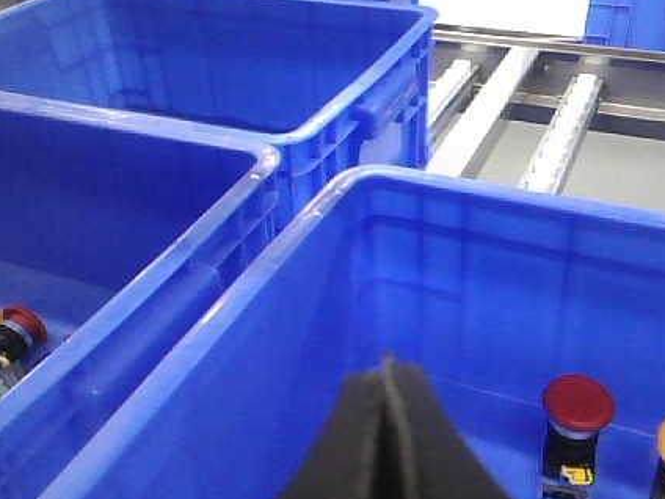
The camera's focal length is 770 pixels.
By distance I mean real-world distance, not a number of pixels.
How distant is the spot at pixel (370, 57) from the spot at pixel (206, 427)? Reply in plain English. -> Around 48 centimetres.
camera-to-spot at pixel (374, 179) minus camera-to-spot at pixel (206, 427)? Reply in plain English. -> It's 11 centimetres farther away.
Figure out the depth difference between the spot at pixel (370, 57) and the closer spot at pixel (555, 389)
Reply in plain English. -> The gap is 33 centimetres.
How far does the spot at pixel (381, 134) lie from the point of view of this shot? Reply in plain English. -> Approximately 59 centimetres.
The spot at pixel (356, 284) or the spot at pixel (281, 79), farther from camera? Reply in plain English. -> the spot at pixel (281, 79)
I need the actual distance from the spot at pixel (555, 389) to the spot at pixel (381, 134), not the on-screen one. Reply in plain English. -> Looks like 26 centimetres.
